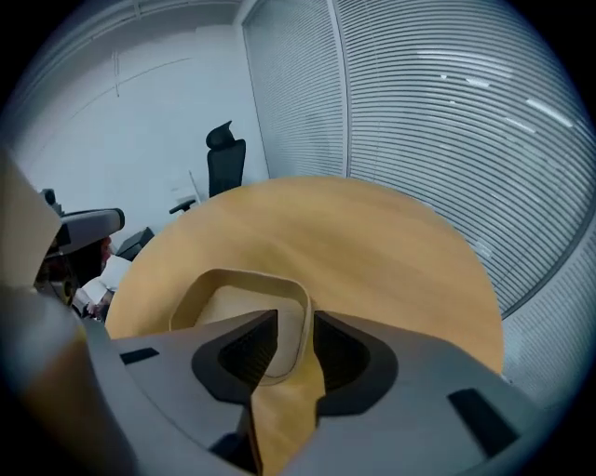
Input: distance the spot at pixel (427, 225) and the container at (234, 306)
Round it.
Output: 17 inches.
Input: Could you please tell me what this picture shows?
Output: It is a wide-angle view from just behind a gripper, looking over a wooden-coloured table with a shallow tray on it in a room with blinds and an office chair.
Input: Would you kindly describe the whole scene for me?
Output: A grey and black gripper reaches in from the bottom of a fisheye view, over a light brown table holding a shallow, pale tray. Behind the table there is a black office chair near a white wall, and horizontal blinds cover the right side. Some assorted items and a piece of equipment can be seen on the left.
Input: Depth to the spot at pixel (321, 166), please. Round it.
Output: 31 inches.
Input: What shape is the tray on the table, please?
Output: The tray is roughly rectangular with rounded corners.
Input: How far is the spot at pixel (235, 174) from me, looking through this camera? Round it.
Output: 34 inches.
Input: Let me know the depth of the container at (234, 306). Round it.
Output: 7 inches.
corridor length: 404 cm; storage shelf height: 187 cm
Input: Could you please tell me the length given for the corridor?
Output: 404 cm
